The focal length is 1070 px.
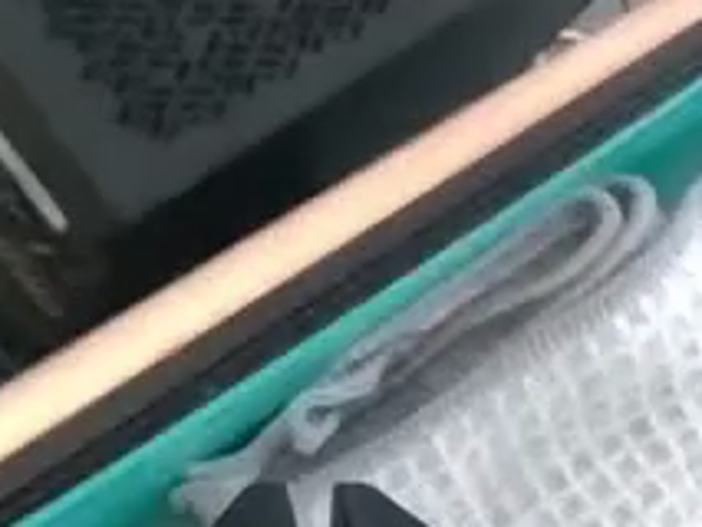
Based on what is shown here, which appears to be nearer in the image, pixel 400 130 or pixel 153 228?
pixel 153 228

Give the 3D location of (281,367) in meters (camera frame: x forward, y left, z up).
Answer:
(0.196, 0.013, -0.019)

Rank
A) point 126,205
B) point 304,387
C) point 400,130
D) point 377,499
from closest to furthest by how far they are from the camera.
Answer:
point 377,499
point 304,387
point 126,205
point 400,130

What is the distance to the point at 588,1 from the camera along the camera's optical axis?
2.733 ft

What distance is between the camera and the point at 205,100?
58.8 cm

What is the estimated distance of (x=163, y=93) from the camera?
581 mm

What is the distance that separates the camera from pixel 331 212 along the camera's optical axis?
0.805ft

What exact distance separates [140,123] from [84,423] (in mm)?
387

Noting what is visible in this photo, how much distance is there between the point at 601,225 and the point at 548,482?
0.169ft

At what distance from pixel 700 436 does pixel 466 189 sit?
0.07 m

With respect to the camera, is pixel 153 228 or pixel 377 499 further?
pixel 153 228

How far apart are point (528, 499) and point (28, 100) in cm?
42.2

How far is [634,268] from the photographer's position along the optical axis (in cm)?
21.2

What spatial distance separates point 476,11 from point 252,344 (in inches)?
19.73

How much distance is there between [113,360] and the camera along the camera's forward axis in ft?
0.69

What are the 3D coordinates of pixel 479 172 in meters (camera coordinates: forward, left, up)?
(0.258, -0.029, 0.021)

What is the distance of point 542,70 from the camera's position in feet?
0.92

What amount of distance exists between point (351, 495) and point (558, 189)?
123 mm

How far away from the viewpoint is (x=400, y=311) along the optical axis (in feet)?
0.65

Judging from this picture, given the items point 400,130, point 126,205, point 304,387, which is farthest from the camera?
point 400,130

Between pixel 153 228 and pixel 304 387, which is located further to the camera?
pixel 153 228

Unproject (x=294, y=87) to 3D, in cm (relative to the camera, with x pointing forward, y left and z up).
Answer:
(61.1, 3.3, 9.8)

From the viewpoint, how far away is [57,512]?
0.17m
